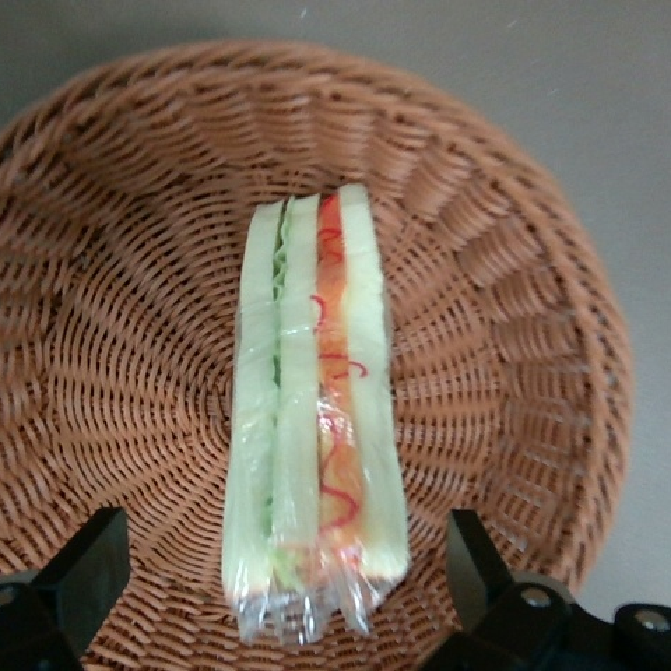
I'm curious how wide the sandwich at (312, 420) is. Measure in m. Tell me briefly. In reality, the sandwich at (312, 420) is 0.048 metres wide.
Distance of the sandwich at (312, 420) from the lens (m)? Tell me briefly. The sandwich at (312, 420) lies at roughly 0.154 metres from the camera.
